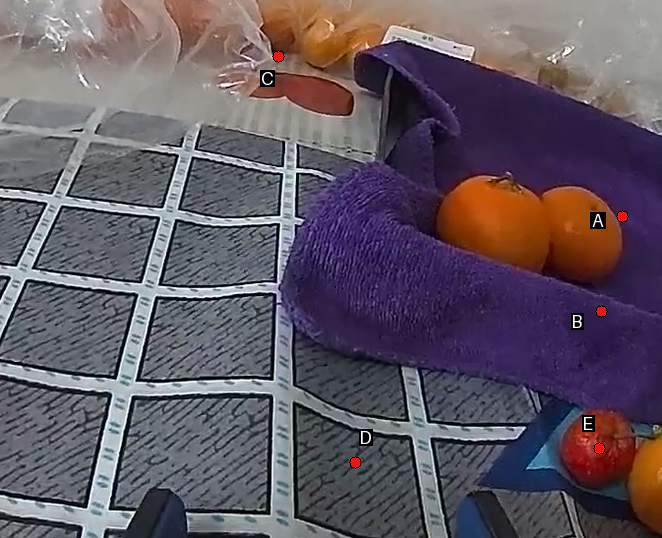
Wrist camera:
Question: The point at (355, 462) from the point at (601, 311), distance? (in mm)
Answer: Approximately 88 millimetres.

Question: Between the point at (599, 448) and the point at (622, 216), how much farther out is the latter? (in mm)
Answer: Approximately 146 millimetres.

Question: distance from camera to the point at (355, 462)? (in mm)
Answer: Approximately 150 millimetres.

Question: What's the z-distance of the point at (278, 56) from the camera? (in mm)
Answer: Approximately 385 millimetres.

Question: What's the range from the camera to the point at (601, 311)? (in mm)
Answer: Approximately 172 millimetres.

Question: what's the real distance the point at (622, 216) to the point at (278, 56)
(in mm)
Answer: Approximately 236 millimetres.

